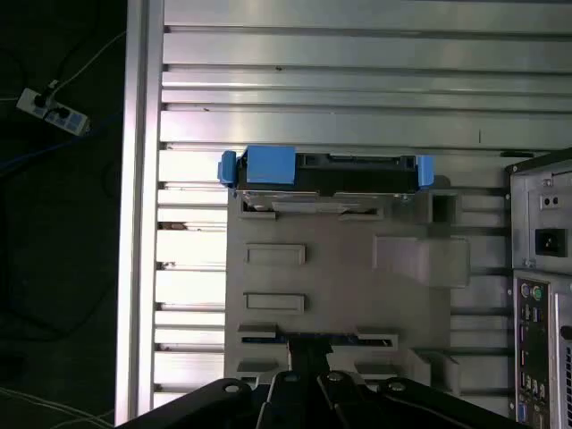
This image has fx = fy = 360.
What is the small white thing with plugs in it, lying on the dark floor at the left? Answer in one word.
Powerstrip
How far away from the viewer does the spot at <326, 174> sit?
It's 0.197 m away.
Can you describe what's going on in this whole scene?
The camera looks down on a slatted metal work surface holding a grey fixture with raised blocks and a black part with blue ends. A computer case with its rear ports showing sits at the right edge, and black gripper parts poke in from the bottom. To the left, beyond the metal edge, is a dark floor with cables and a power strip.
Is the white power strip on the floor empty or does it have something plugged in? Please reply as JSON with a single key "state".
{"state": "plugged in"}
